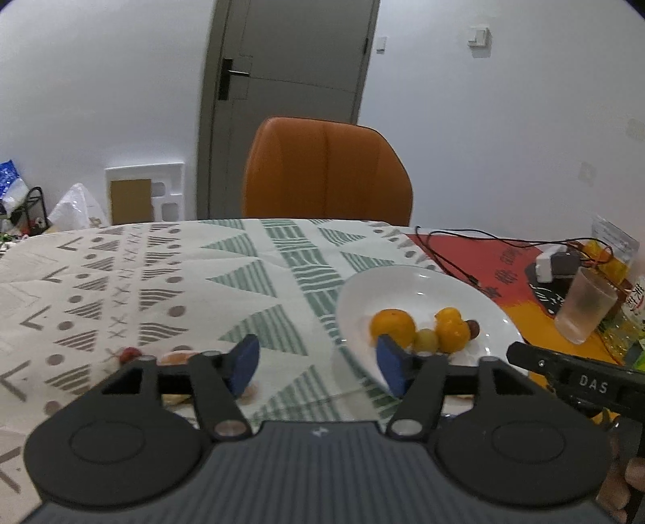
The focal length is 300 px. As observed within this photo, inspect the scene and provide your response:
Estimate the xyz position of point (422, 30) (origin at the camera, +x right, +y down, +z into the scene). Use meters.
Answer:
(0.459, -1.077, 0.971)

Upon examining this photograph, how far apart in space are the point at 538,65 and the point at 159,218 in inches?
71.65

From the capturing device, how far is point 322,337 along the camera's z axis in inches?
11.02

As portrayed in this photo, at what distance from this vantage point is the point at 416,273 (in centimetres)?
34.2

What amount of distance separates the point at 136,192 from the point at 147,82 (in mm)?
591

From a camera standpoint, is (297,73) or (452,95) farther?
(297,73)

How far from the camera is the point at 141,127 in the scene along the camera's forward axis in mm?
1230

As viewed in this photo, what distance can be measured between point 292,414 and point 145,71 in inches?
64.95

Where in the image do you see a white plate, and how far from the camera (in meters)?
[403, 282], 0.333 meters

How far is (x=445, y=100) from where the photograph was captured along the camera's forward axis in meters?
0.959

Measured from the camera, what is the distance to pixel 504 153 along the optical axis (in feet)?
2.511

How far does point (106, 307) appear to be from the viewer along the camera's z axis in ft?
0.819

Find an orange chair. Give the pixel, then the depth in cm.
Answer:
[326, 169], 75.5 cm

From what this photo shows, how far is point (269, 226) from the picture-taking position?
46.2cm

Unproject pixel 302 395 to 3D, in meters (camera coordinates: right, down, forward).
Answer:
(-0.013, 0.097, 0.220)

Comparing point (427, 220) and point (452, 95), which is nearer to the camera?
point (452, 95)

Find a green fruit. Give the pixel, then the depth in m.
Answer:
(426,339), 0.258 m

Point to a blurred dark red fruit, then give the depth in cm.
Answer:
(473, 329), 27.7 cm

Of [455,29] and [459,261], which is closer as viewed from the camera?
[459,261]

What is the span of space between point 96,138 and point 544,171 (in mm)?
1926

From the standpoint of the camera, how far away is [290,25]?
1185mm
